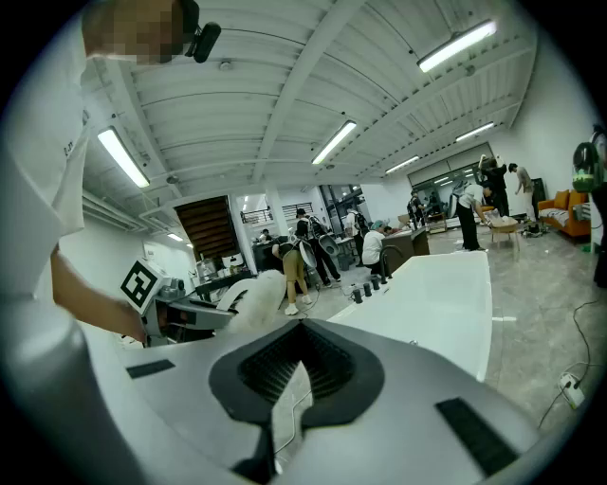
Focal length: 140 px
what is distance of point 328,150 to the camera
Estimated at 2.222 metres.

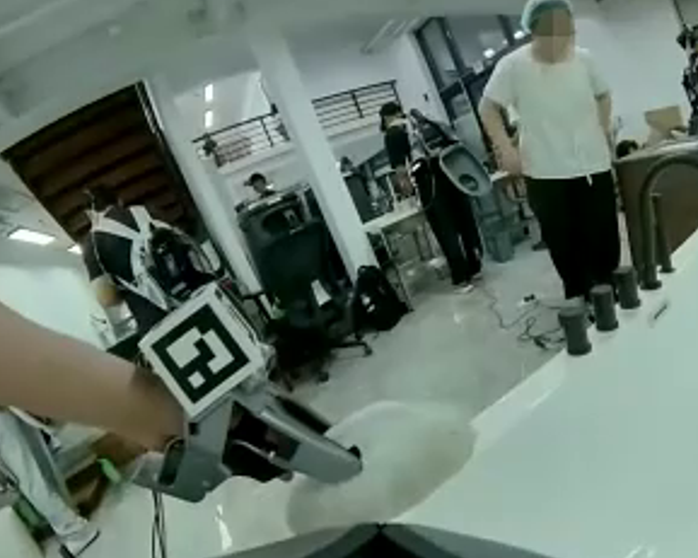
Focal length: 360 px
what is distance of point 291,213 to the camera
Estimated at 2.191 metres.

